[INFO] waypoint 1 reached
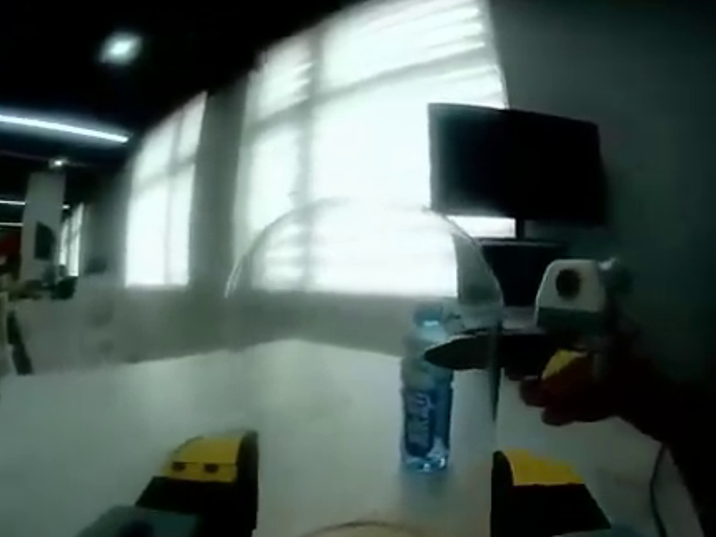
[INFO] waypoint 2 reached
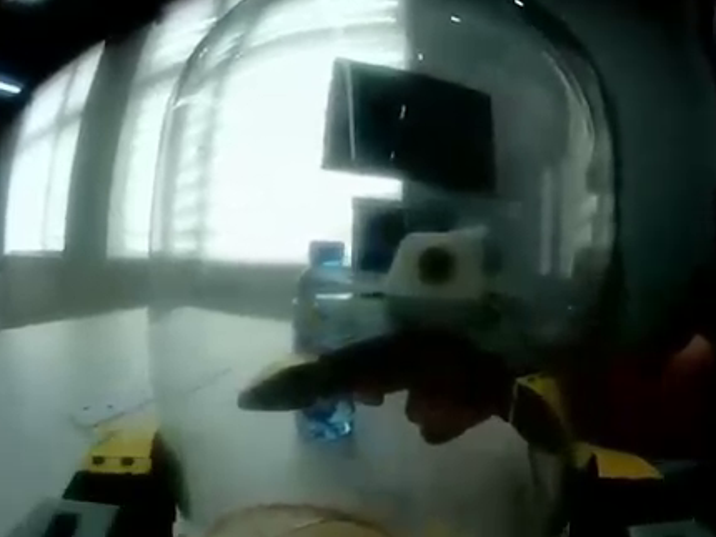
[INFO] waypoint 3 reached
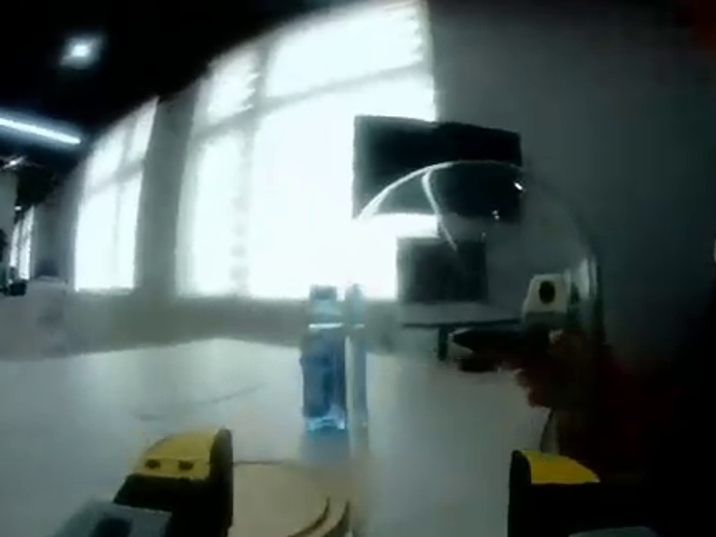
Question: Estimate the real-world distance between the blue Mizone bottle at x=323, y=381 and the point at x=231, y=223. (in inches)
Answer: 73.3

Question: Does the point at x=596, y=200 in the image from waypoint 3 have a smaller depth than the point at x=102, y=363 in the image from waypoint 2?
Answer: No

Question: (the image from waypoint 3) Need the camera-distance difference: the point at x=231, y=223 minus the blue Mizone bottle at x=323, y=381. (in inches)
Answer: 64.8

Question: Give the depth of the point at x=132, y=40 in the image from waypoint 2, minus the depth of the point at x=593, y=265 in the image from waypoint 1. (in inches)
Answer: 67.6

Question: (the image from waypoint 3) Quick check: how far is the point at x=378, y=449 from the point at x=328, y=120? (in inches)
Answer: 71.0

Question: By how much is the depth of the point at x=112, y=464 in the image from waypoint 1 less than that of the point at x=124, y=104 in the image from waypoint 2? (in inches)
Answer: 63.8

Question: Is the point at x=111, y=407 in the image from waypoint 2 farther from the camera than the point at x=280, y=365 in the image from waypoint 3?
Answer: No

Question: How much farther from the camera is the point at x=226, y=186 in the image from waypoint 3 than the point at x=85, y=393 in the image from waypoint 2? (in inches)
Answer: 71.3

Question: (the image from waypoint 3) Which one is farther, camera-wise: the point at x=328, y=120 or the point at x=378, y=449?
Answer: point at x=328, y=120

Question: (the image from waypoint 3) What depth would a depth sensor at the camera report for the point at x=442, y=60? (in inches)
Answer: 60.5

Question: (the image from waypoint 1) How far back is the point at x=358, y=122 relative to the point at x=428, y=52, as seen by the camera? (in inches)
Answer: 10.3

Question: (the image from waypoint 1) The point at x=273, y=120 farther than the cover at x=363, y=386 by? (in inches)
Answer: 60.4

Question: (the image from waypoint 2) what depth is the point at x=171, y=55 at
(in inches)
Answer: 72.5

